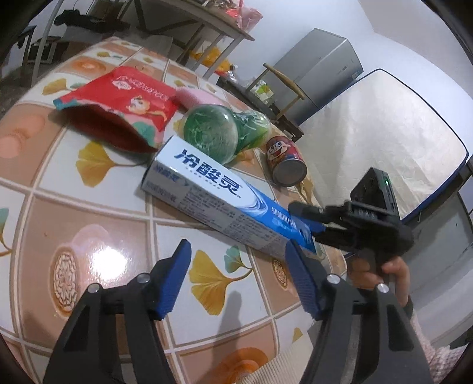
Now determine: the wooden chair or the green plastic bottle, which is farther from the camera?
Answer: The wooden chair is more distant.
Is the red can's width bigger than 0.03 m?
Answer: Yes
So how far away from us is the red can in this picture? A rough figure will do.
Answer: Approximately 0.30 m.
Report the depth value at the tiled table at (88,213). A rough figure will do.
Answer: Estimated at 0.10 m.
